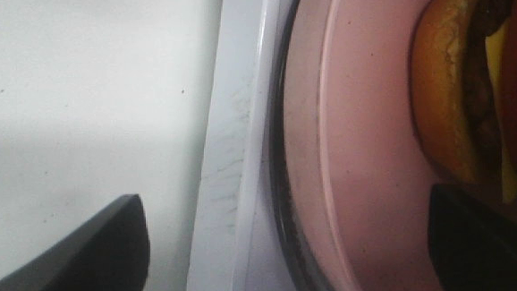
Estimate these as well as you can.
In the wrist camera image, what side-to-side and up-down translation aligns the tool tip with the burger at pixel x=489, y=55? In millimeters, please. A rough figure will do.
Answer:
84 to the right, 26 up
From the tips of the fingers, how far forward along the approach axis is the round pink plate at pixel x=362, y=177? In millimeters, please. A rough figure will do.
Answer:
69
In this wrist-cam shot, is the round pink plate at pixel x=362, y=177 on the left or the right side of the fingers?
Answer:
right
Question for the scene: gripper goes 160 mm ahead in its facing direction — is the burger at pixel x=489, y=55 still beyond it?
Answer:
Nope
